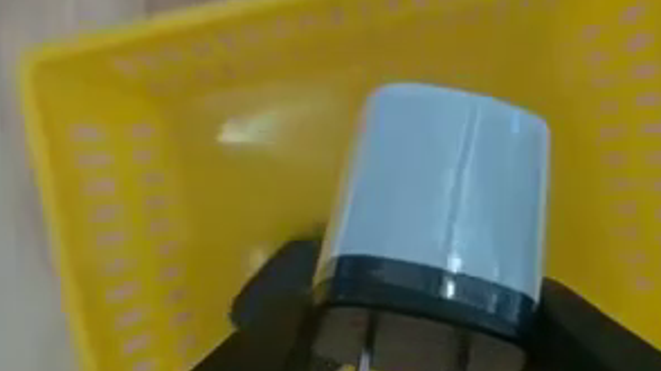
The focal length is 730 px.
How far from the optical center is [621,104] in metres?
0.189

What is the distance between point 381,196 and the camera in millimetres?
97

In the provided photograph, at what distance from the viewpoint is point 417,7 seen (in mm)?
183

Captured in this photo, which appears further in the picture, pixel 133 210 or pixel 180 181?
pixel 180 181

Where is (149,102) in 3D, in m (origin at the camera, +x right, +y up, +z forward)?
(-0.053, 0.025, 0.216)

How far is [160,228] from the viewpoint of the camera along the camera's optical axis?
208 mm

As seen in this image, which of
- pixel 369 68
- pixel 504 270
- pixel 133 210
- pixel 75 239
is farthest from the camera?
pixel 369 68

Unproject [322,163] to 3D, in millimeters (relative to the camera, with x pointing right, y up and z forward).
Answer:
(-2, 7, 221)

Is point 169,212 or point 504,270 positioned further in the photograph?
point 169,212

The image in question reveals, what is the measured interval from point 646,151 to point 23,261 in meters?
0.190

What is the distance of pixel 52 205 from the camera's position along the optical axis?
0.171 metres

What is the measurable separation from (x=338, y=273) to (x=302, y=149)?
0.130 m

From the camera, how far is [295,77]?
219mm

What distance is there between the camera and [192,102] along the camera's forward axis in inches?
8.78

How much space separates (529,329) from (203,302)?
142mm

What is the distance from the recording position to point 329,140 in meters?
0.221

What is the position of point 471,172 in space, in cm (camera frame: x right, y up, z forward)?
(1.9, 0.2, 9.5)

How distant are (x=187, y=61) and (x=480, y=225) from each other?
0.398 feet

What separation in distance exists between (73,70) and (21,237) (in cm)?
8.1

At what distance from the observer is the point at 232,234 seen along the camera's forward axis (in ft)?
0.739

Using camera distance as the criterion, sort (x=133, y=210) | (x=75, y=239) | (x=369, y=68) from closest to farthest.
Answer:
(x=75, y=239), (x=133, y=210), (x=369, y=68)

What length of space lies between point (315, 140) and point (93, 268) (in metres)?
0.076

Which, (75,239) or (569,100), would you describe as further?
(569,100)
